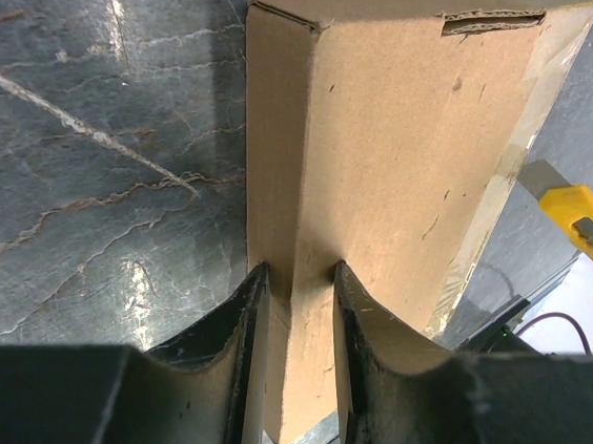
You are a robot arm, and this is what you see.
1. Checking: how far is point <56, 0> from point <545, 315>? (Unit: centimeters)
92.1 centimeters
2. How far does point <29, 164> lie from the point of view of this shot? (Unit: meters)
0.095 meters
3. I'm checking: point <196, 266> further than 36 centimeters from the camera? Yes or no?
no
